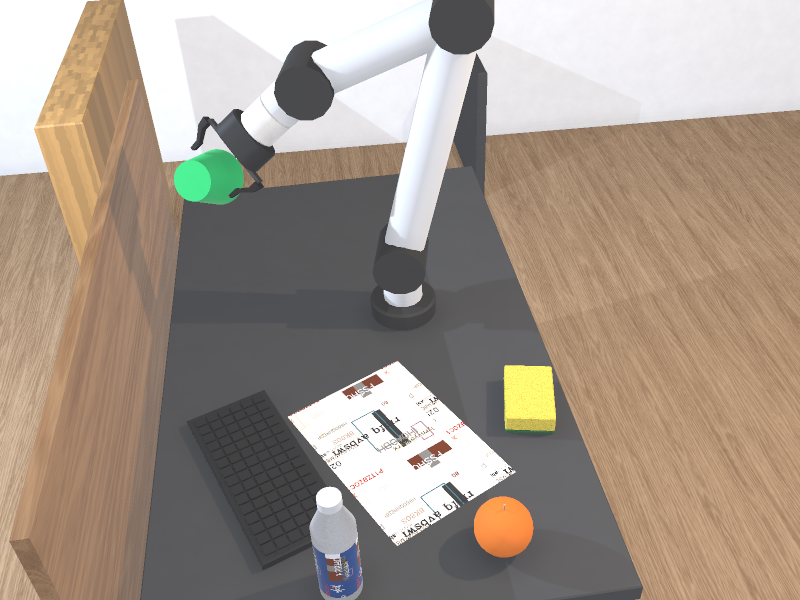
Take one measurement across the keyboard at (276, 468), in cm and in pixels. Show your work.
Real size: about 12.8 cm
Edges: (224, 496), (305, 454)
Size in pixels = sqrt((305 - 224)^2 + (496 - 454)^2) = 91 px
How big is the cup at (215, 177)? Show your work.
Real size: about 11.3 cm
Edges: (174, 177), (243, 177)
Size in pixels = 243 - 174 = 69 px
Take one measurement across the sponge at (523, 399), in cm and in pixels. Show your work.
Real size: about 7.5 cm
Edges: (504, 399), (554, 399)
Size in pixels = 554 - 504 = 50 px
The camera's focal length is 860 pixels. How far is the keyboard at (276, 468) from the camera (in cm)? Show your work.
Depth = focal length * real size / size in pixels = 860 * 12.8 / 91 = 121.0 cm
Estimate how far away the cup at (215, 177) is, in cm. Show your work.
Depth = focal length * real size / size in pixels = 860 * 11.3 / 69 = 140.8 cm
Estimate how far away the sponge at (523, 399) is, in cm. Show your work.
Depth = focal length * real size / size in pixels = 860 * 7.5 / 50 = 129.0 cm
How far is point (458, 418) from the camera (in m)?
1.328
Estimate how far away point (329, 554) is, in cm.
102.1
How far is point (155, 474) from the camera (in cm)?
126.5
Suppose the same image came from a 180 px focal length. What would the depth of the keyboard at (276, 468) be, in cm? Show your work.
Depth = focal length * real size / size in pixels = 180 * 12.8 / 91 = 25.3 cm
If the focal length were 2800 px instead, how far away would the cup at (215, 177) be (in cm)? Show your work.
Depth = focal length * real size / size in pixels = 2800 * 11.3 / 69 = 458.6 cm
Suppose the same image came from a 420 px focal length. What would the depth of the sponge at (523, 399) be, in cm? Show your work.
Depth = focal length * real size / size in pixels = 420 * 7.5 / 50 = 63.0 cm
